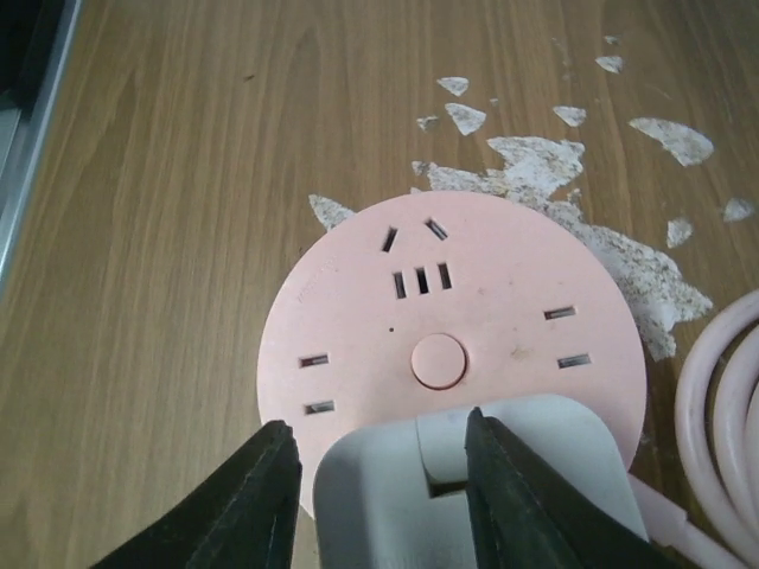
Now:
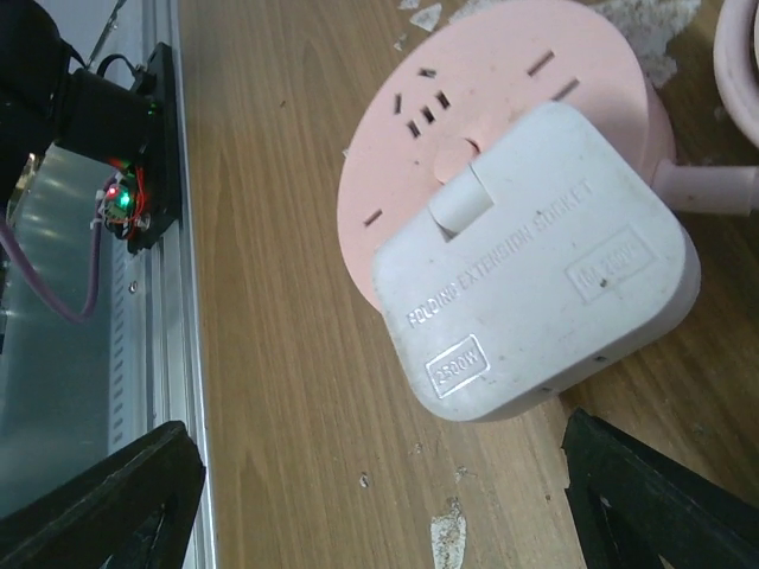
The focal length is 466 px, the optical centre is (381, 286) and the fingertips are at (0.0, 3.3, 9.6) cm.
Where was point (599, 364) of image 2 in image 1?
out of view
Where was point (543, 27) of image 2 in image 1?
[572, 277]
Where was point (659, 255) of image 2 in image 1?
out of view
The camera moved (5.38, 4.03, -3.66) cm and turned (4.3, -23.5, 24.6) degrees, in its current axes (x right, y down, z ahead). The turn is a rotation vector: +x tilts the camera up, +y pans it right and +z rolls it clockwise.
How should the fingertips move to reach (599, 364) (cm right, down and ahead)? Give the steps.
In image 1: out of view, so can't triangulate
Depth ≈ 9.0 cm
Right of the camera = (x − centre x) × depth / focal length = (599 − 381) × 9.0 / 466 = 4.2 cm
Down from the camera = (y − centre y) × depth / focal length = (364 − 286) × 9.0 / 466 = 1.5 cm
From the fingertips = (right, down, depth) − fingertips = (4.2, 1.5, 9.0) − (0.0, 3.3, 9.6) = (4.2, -1.8, -0.6) cm
Would closing now pinch that exact spot? maybe
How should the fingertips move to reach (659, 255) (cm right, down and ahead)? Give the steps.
In image 1: out of view, so can't triangulate
Depth ≈ 8.0 cm
Right of the camera = (x − centre x) × depth / focal length = (659 − 381) × 8.0 / 466 = 4.8 cm
Down from the camera = (y − centre y) × depth / focal length = (255 − 286) × 8.0 / 466 = -0.5 cm
From the fingertips = (right, down, depth) − fingertips = (4.8, -0.5, 8.0) − (0.0, 3.3, 9.6) = (4.8, -3.8, -1.6) cm
Would closing now pinch that exact spot? no
